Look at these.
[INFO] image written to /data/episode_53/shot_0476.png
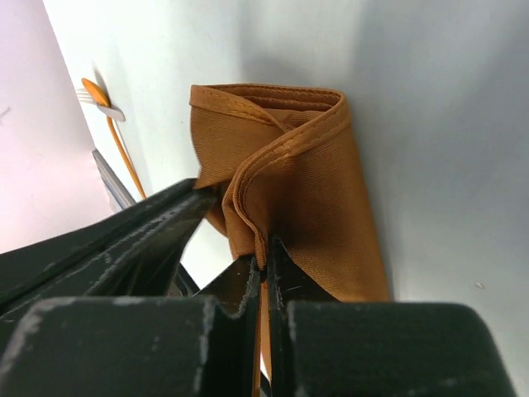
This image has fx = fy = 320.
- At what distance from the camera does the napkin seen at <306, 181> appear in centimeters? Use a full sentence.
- The camera depth at the napkin seen at <306, 181> is 12.0 cm.
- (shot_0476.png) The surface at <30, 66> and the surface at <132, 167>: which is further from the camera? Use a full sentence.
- Of the two, the surface at <30, 66> and the surface at <132, 167>, the farther is the surface at <30, 66>.
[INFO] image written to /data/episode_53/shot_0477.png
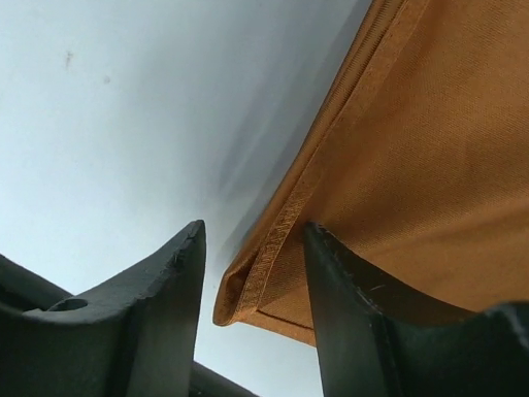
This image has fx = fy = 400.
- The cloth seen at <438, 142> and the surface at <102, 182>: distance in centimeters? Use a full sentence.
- The real-world distance between the cloth seen at <438, 142> and the surface at <102, 182> is approximately 13.0 cm.
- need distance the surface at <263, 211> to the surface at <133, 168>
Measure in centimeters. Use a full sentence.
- The estimated distance from the surface at <133, 168> to the surface at <263, 211> is 5.5 cm.
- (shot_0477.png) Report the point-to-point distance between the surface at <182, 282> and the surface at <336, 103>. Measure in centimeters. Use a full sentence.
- The 3D distance between the surface at <182, 282> and the surface at <336, 103> comes to 7.6 cm.
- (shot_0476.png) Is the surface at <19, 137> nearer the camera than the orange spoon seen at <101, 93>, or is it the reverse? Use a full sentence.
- In the comparison between the surface at <19, 137> and the orange spoon seen at <101, 93>, the closer to the camera is the orange spoon seen at <101, 93>.
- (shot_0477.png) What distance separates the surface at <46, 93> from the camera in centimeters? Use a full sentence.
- The distance from the camera to the surface at <46, 93> is 14.9 cm.
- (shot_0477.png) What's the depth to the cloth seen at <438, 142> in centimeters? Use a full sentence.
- The z-distance from the camera to the cloth seen at <438, 142> is 14.3 cm.
